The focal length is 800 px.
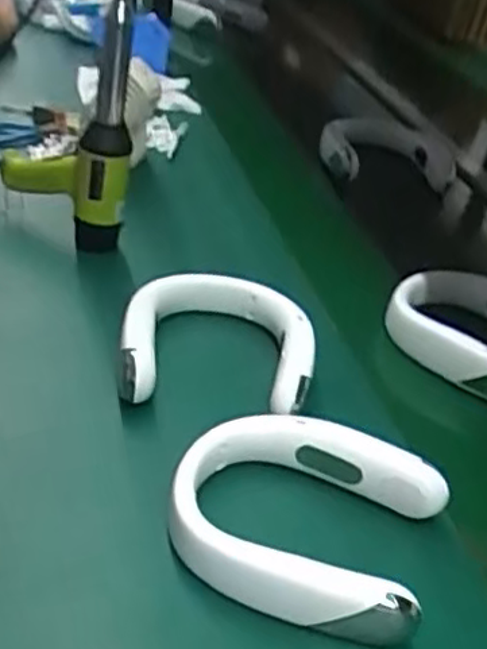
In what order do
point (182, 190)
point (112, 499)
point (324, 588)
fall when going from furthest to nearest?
point (182, 190), point (112, 499), point (324, 588)

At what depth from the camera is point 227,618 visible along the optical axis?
549mm

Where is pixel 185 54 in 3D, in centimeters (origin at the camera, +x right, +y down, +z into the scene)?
(-9.7, -43.6, 138.9)

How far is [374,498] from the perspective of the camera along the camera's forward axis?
648 mm

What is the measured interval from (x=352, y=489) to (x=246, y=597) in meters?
0.146

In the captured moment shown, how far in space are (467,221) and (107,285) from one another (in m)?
1.146

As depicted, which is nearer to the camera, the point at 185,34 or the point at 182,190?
the point at 182,190

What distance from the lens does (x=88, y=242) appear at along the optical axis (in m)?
0.887

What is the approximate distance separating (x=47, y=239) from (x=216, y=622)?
19.83 inches

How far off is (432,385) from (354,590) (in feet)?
1.204

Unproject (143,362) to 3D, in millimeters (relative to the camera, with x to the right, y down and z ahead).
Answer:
(-88, 34, 707)

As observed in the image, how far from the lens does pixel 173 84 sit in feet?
3.808

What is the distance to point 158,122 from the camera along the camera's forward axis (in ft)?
3.605

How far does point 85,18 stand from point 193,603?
35.10 inches

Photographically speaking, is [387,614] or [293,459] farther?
[293,459]

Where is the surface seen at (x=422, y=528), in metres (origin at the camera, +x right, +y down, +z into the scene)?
(0.148, 0.168, 0.650)

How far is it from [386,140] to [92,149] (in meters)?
0.586

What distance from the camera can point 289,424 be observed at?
2.178 feet

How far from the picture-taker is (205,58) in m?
1.445

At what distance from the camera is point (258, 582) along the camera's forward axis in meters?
0.544

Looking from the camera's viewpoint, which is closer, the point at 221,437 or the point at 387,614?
the point at 387,614

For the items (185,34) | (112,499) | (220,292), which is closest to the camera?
(112,499)

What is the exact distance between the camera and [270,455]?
0.666 meters
